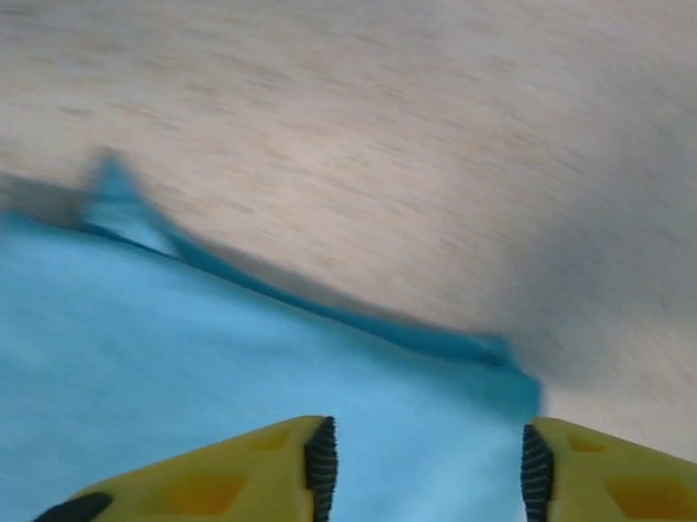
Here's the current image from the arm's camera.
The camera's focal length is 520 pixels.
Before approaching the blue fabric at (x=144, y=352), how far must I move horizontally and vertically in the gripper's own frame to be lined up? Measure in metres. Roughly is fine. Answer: Left: 0.10 metres, then down: 0.04 metres
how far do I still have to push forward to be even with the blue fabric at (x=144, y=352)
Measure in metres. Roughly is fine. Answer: 0.07 metres
